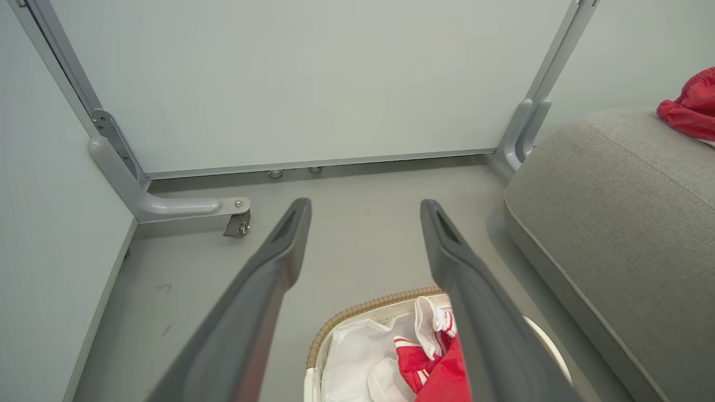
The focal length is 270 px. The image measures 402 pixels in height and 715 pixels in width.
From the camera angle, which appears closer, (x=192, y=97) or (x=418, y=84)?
(x=192, y=97)

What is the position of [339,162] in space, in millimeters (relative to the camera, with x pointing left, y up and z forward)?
(47, 77, 707)

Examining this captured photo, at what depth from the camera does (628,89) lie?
2.525ft

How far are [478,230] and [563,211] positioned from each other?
23.0cm

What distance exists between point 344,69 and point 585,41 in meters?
0.600

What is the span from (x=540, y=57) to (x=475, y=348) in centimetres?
79.6

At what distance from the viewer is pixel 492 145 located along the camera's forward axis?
800 mm

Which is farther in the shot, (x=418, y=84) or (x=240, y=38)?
(x=418, y=84)

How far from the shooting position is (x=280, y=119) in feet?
1.922

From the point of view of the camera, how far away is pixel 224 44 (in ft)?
1.516

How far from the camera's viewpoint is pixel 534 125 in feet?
2.530

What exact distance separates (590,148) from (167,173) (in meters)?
0.826

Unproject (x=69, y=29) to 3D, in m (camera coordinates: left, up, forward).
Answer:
(0.448, 0.252, 0.388)

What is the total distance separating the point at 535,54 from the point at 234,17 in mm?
656

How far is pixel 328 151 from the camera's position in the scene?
675mm

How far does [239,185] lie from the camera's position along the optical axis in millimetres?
713

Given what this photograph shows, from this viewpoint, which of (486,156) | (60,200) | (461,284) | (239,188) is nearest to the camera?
(461,284)

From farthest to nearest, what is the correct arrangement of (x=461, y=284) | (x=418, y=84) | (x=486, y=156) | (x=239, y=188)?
(x=486, y=156) > (x=239, y=188) > (x=418, y=84) > (x=461, y=284)

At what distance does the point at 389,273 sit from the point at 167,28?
59.2 centimetres

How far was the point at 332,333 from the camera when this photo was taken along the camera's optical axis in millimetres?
339

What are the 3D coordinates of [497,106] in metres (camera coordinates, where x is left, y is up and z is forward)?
(-0.367, 0.224, 0.705)

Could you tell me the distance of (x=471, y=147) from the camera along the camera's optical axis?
2.573 ft

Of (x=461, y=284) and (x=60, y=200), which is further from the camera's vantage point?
(x=60, y=200)
